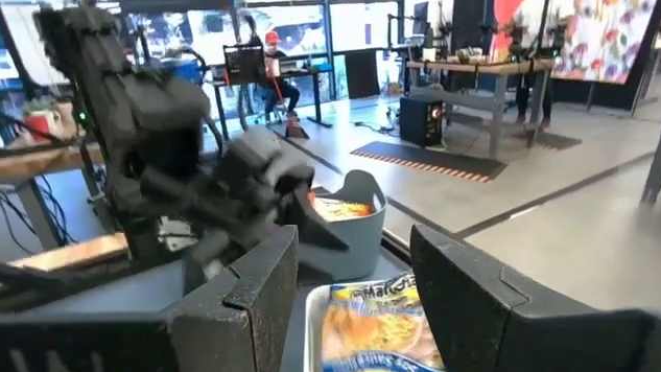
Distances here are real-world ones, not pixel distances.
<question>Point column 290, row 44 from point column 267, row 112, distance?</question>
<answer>About 86.4 cm.</answer>
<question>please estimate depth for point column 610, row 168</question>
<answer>About 270.1 cm.</answer>
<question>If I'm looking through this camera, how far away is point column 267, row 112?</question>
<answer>About 419.2 cm.</answer>
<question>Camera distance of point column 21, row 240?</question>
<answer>About 144.0 cm.</answer>
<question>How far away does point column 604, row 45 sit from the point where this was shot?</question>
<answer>About 343.7 cm.</answer>
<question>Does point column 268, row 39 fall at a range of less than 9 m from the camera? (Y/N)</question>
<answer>Y.</answer>
